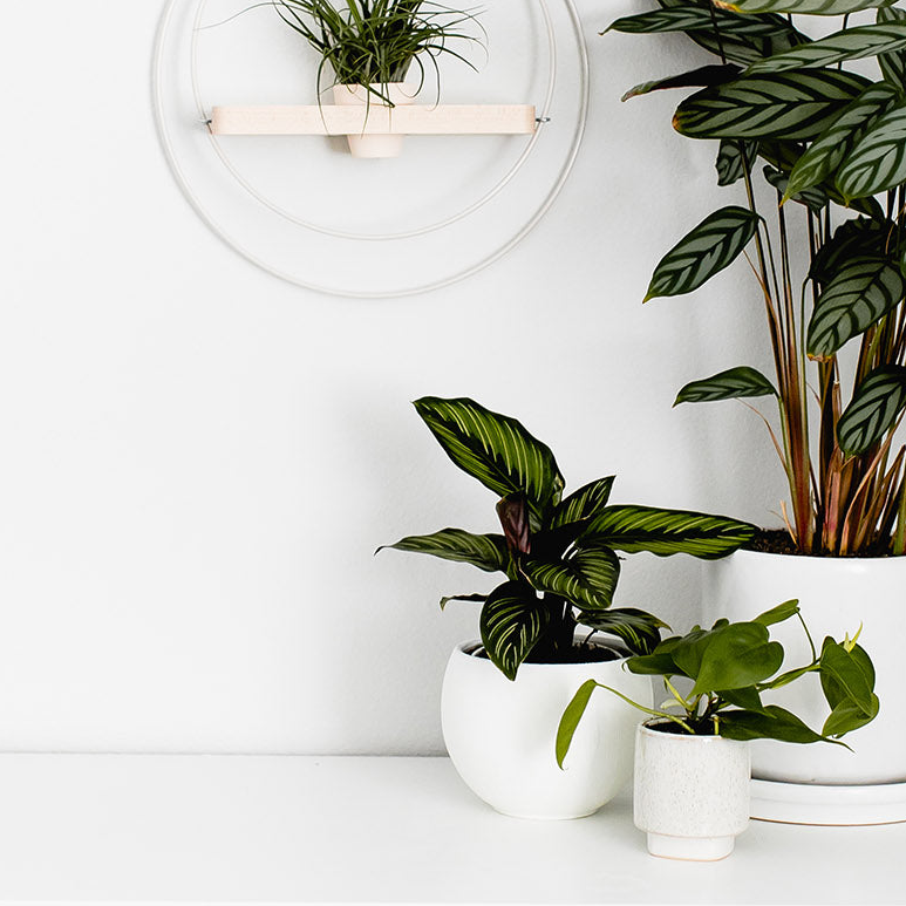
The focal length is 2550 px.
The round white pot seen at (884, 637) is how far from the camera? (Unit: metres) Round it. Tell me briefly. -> Estimated at 1.7 metres.
